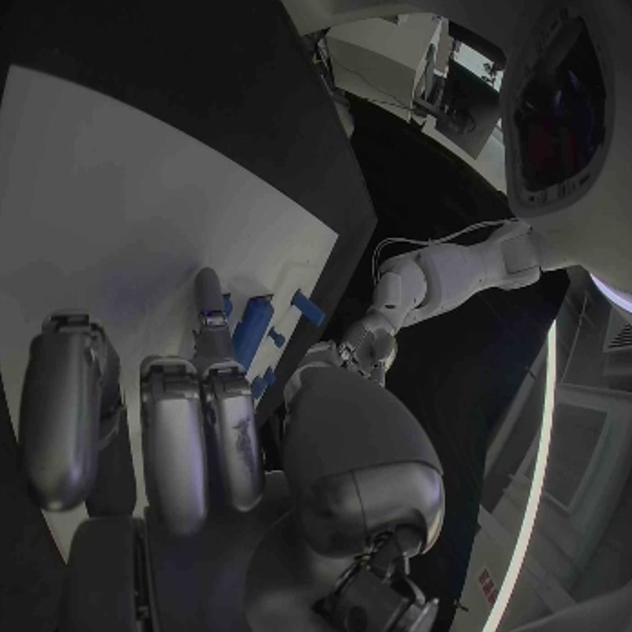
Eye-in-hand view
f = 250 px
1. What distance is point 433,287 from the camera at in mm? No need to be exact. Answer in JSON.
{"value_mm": 471}
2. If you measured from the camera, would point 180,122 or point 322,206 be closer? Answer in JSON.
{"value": "point 180,122"}
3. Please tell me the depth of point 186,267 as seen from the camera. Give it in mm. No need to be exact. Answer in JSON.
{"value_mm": 138}
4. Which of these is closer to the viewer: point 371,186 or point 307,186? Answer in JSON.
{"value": "point 307,186"}
